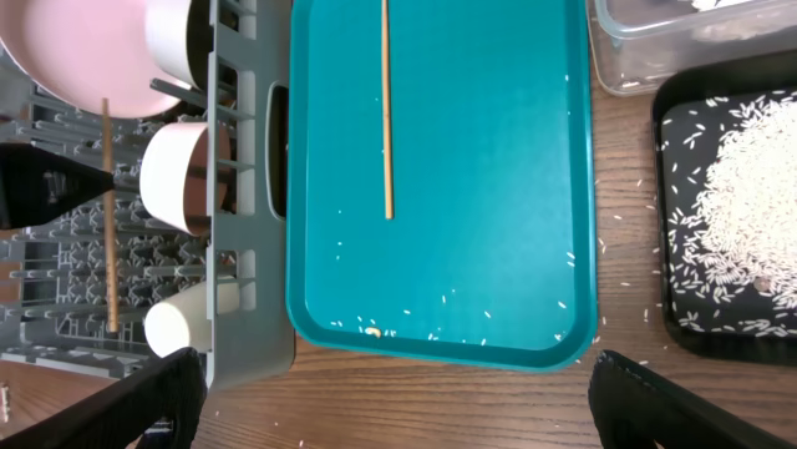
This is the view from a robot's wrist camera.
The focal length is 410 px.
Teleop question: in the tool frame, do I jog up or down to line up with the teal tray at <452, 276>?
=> down
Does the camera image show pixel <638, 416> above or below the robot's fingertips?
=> below
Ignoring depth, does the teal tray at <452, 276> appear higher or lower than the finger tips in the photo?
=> higher
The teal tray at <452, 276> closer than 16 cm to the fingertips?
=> no
